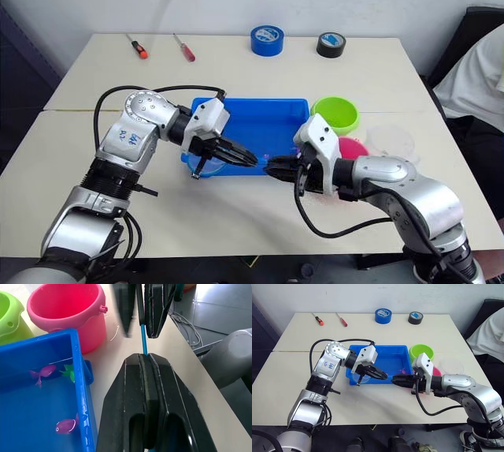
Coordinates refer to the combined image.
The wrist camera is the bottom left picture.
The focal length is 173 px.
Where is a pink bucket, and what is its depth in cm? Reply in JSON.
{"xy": [68, 307], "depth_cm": 30.9}
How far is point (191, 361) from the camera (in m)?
0.279
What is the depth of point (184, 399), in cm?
6.1
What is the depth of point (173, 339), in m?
0.306
